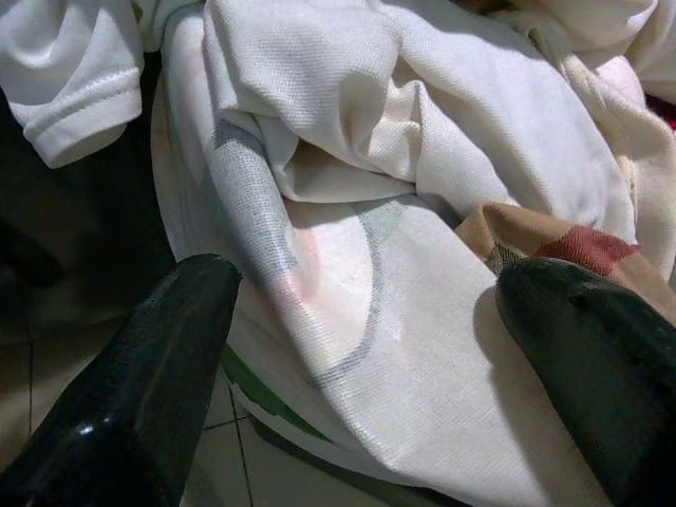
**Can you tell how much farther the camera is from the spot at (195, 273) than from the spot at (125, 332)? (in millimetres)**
20

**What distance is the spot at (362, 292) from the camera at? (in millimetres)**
113

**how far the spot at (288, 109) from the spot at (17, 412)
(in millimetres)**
770

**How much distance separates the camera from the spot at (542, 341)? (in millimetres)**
87

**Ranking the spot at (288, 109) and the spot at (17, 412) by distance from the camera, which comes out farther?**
spot at (17, 412)

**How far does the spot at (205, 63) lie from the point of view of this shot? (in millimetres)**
121

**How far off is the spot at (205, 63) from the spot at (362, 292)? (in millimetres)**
78

